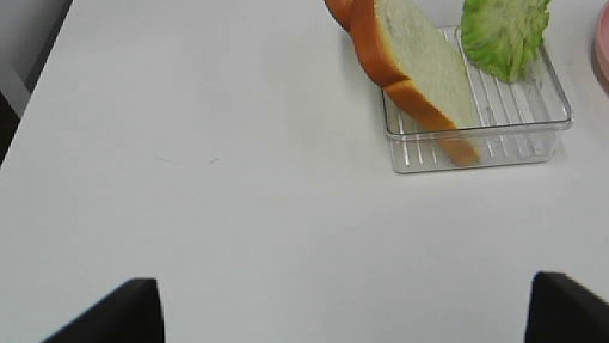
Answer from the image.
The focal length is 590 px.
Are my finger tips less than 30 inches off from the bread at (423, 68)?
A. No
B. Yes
B

